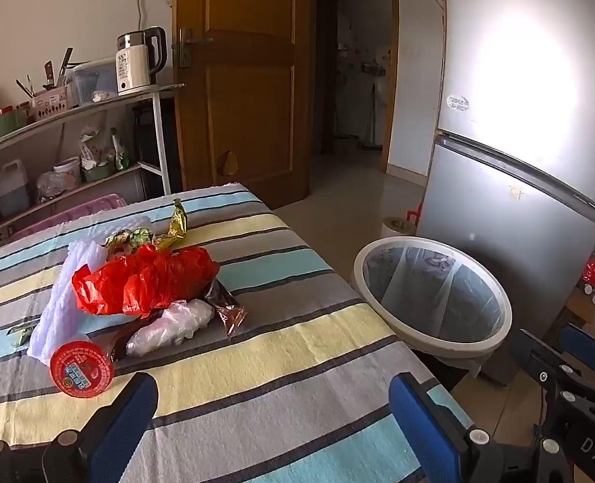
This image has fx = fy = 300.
Question: Point (228,63) is less than 70 inches from camera, true?
A: Yes
B: No
Answer: A

Question: Point (241,370) is less than 10 inches from camera, true?
A: No
B: Yes
Answer: B

Question: Point (328,175) is less than 200 inches from camera, true?
A: No
B: Yes
Answer: B

Question: Point (374,244) is less than 30 inches from camera, true?
A: Yes
B: No
Answer: A

Question: Point (359,166) is less than 50 inches from camera, true?
A: No
B: Yes
Answer: A

